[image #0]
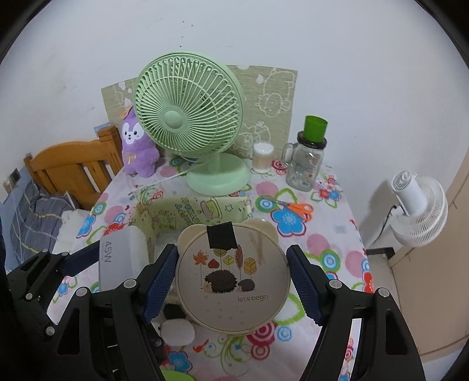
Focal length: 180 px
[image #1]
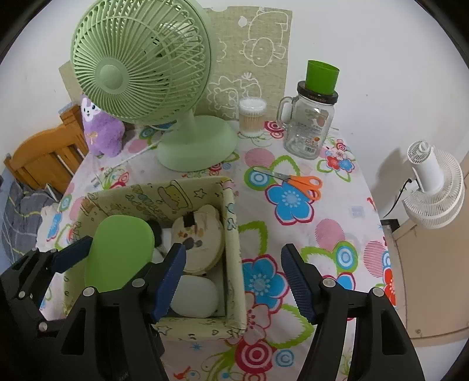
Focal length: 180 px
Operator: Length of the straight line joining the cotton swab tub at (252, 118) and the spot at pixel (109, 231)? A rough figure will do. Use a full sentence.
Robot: A string stretched from the cotton swab tub at (252, 118) to the spot at pixel (109, 231) would measure 31cm.
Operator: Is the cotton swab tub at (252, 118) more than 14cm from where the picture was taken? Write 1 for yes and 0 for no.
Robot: 1
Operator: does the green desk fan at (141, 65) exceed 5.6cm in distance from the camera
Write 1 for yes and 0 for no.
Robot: 1
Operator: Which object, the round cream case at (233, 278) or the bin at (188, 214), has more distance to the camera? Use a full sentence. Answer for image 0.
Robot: Between the bin at (188, 214) and the round cream case at (233, 278), the one that lies farther from the camera is the bin.
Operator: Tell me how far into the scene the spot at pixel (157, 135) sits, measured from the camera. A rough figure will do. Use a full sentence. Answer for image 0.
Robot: In camera coordinates, the spot at pixel (157, 135) has a depth of 31cm.
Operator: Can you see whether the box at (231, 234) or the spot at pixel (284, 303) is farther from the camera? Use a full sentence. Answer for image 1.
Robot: Of the pair the box at (231, 234) and the spot at pixel (284, 303), the one farther out is the spot at pixel (284, 303).
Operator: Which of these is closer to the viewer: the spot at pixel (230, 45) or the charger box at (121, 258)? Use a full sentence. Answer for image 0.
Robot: When the spot at pixel (230, 45) and the charger box at (121, 258) are compared by distance to the camera, the closer is the charger box at (121, 258).
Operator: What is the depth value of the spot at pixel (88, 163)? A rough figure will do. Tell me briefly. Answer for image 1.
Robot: The scene depth at the spot at pixel (88, 163) is 37cm.
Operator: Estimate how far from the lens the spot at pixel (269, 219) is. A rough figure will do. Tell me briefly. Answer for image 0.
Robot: The scene depth at the spot at pixel (269, 219) is 39cm.
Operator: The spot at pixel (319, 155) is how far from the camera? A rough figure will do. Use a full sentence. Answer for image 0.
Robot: Along the camera's viewing axis, the spot at pixel (319, 155) is 37cm out.
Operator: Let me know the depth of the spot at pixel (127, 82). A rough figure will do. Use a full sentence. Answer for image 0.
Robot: The spot at pixel (127, 82) lies at roughly 38cm from the camera.
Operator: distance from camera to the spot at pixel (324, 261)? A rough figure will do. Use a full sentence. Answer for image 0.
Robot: The z-distance from the camera to the spot at pixel (324, 261) is 31cm.
